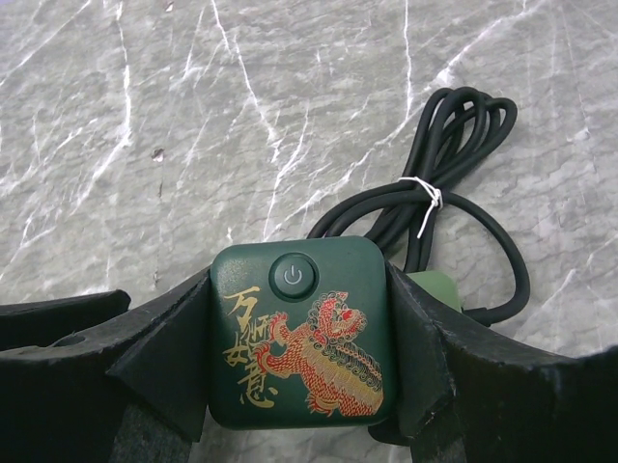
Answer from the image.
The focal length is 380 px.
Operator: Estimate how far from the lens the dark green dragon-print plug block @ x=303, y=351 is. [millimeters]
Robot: The depth is 109 mm.
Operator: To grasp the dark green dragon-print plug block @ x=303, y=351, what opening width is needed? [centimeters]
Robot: 5.5 cm wide.
